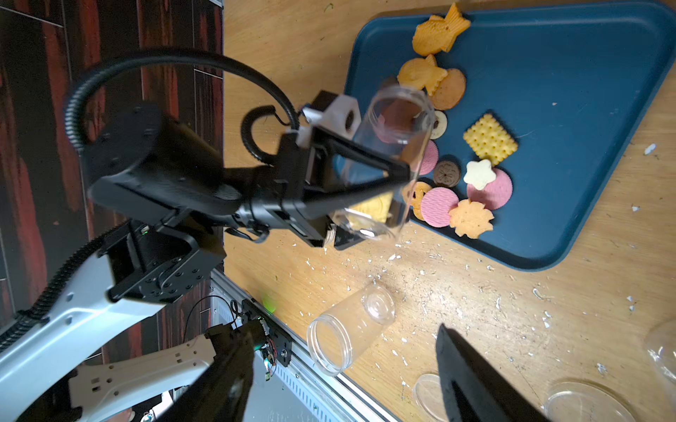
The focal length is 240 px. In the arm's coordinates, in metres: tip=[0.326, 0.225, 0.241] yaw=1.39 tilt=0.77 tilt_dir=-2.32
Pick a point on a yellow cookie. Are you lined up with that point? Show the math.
Yellow cookie: pixel (373, 208)
Spot straight below the gripper: (467, 245)
Offset right in the image: about -0.041 m
Offset up in the image: about 0.044 m
Image right, in the arm's axes = (cos(yaw), sin(yaw)) = (cos(1.39), sin(1.39)) = (0.180, 0.984)
Image up, in the arm's axes = (-sin(yaw), cos(yaw)) = (-0.984, 0.180)
Move = offset right * image right + offset up * image up = -0.041 * (0.180, 0.984) + 0.044 * (-0.984, 0.180) = (-0.051, -0.032) m
Goal = tip + move = (0.326, 0.225) + (-0.051, -0.032) = (0.275, 0.193) m
Length of the move = sqrt((-0.051)^2 + (-0.032)^2) = 0.060 m
Lined up (within 0.02 m)? 0.060 >= 0.02, so no
